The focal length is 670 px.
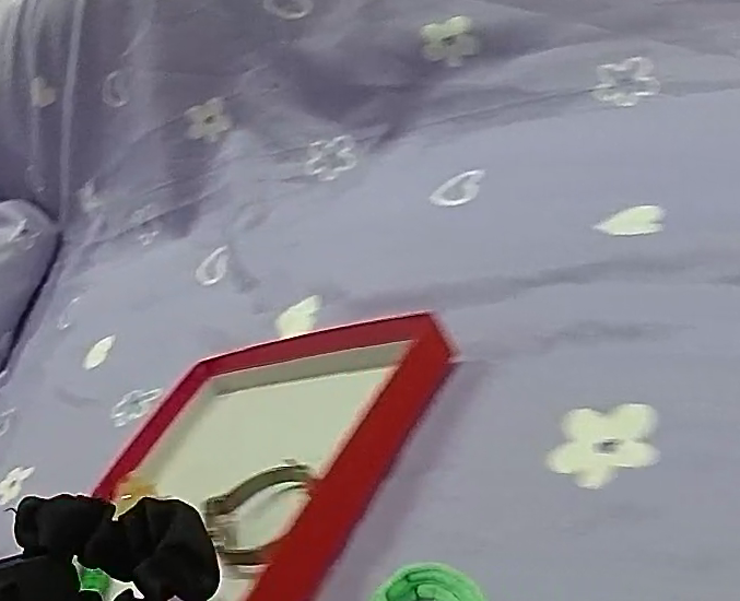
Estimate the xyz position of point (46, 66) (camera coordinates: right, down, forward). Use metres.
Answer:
(-0.368, -0.298, 0.694)

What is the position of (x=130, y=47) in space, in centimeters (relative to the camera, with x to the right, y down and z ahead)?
(-23.9, -27.3, 63.0)

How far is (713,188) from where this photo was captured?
340 mm

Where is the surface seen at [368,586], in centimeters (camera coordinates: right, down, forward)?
(-0.1, 10.9, 24.1)

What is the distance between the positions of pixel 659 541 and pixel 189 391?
347 millimetres

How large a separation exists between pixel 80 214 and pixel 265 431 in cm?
54.1

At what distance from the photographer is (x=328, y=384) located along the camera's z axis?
0.394 m

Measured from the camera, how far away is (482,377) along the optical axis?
0.319 m

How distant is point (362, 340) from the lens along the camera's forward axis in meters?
0.376

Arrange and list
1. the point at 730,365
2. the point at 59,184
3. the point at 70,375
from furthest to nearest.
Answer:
the point at 59,184 > the point at 70,375 > the point at 730,365

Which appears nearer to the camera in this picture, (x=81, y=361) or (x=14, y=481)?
(x=14, y=481)

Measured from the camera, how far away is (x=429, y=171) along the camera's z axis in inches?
19.65

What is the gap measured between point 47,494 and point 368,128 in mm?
386

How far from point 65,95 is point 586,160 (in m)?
0.582

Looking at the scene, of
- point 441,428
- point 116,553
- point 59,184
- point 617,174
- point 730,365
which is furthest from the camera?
point 59,184

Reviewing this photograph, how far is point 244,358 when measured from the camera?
1.450 ft

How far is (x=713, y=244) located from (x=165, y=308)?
0.461 metres

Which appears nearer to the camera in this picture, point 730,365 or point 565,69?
point 730,365

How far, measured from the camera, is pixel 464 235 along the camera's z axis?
421 millimetres

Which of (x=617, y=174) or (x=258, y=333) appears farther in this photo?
(x=258, y=333)

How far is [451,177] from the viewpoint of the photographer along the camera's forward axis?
476 millimetres

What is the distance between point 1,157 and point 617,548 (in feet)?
2.979

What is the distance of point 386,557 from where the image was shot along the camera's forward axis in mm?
250
